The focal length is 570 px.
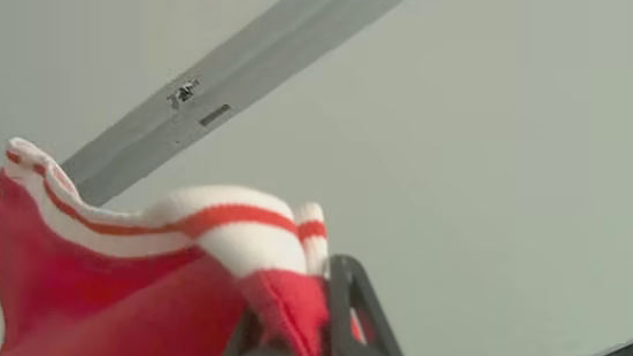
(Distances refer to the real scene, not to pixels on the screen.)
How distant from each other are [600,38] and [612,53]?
3.2 centimetres

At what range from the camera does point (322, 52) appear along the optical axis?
1.836 feet

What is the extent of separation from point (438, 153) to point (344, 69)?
174 mm

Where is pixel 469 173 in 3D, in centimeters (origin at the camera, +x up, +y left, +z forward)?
(0.4, -19.1, 71.8)

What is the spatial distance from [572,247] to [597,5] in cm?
41.6

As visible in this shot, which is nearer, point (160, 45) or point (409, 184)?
point (160, 45)

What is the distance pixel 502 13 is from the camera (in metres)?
0.57

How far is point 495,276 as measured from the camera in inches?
35.03

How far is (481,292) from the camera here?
91.2 centimetres

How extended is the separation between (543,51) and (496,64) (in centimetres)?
5.0

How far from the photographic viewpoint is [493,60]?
0.61 m

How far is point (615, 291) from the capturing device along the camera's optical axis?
0.99 metres

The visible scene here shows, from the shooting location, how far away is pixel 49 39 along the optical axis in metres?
0.49

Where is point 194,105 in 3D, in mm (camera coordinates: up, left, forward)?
(72, 121, 568)

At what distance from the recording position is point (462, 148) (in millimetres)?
685

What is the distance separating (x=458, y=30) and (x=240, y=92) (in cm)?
22.3

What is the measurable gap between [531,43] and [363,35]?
180mm

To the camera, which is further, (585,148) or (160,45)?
(585,148)

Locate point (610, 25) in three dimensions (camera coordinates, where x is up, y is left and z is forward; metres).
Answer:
(0.155, -0.302, 0.607)

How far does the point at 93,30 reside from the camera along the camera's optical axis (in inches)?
19.33

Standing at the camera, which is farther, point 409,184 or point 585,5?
point 409,184
